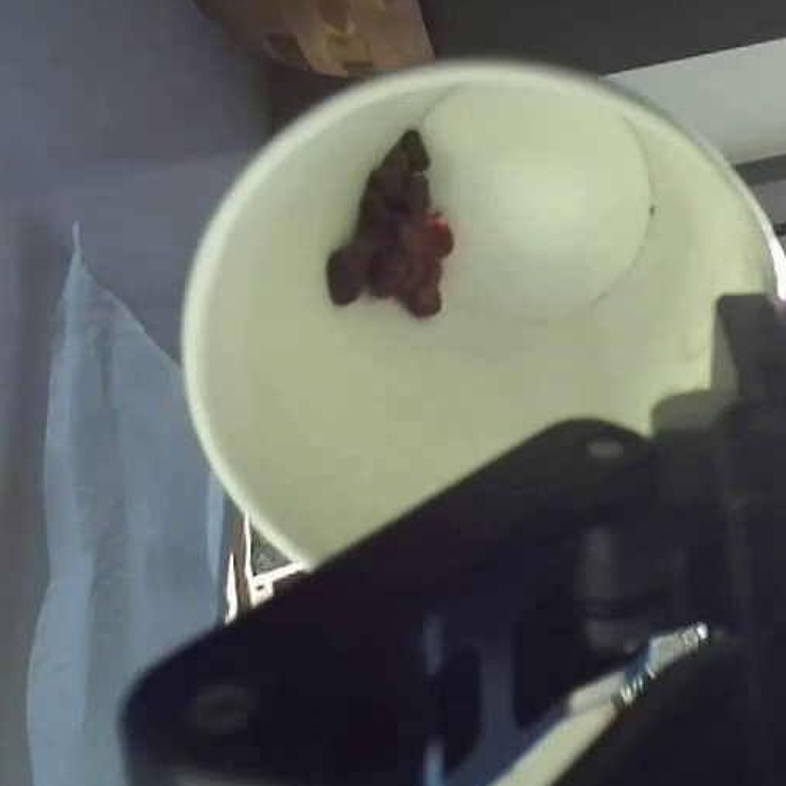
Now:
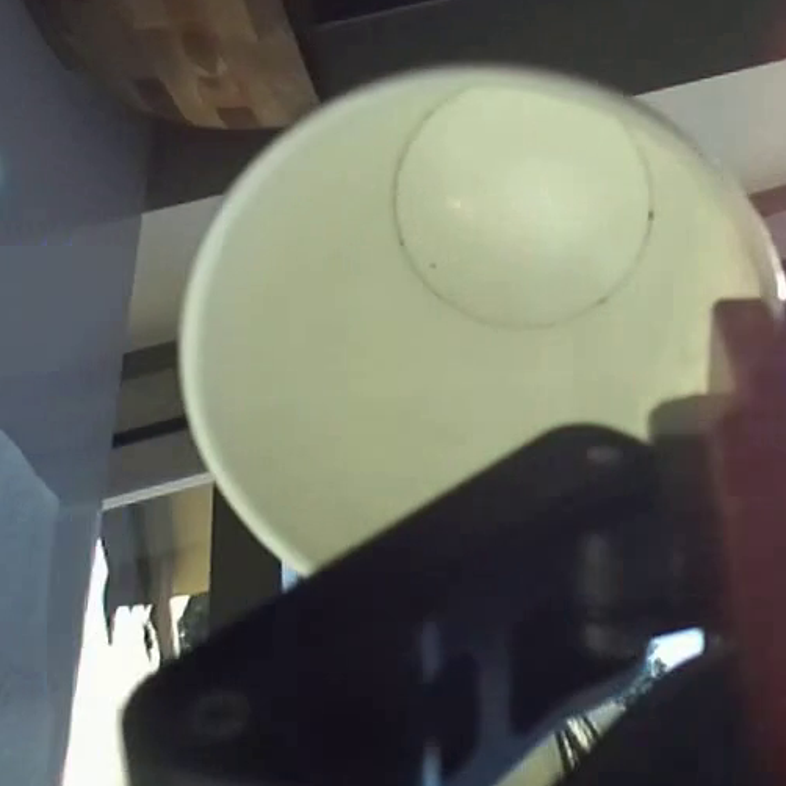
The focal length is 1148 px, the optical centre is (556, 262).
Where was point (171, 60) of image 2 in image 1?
[306, 20]
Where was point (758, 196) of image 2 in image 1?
out of view
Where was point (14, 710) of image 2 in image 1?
[190, 594]
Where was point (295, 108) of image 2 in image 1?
[411, 64]
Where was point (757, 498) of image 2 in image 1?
on the gripper
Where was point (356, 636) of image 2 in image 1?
on the gripper
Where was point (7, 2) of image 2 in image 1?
out of view
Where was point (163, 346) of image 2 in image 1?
hidden
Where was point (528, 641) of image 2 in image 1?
on the gripper
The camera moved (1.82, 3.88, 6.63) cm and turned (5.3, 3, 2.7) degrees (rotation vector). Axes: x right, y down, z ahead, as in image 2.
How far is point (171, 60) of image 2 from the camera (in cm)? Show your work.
Same point in image 1: (306, 20)
Lens distortion: small
With the camera's turn undone = (306, 20) rotated by (-5.3, -3, -2.7) degrees = (238, 140)
Parallax in y = 140 - 60 = 80 px
Pixels from centre = 140 - 262 = -122 px
Depth = (focal length * move down - pixels from centre * move ahead) / parallax = (1148 * 3.88 - (-122) * 6.63) / 80 = (4454.24 - (-808.86)) / 80 = 5263.1 / 80 = 65.8 cm
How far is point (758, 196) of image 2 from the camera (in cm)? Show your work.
Same point in image 1: out of view, so can't triangulate
Depth: about 101.3 cm
